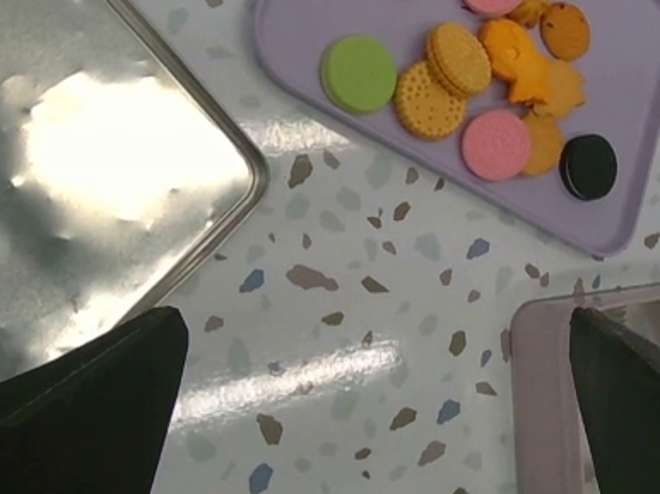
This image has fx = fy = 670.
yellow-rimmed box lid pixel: not in frame
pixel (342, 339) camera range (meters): 0.382
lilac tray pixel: (312, 7)
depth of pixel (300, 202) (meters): 0.371
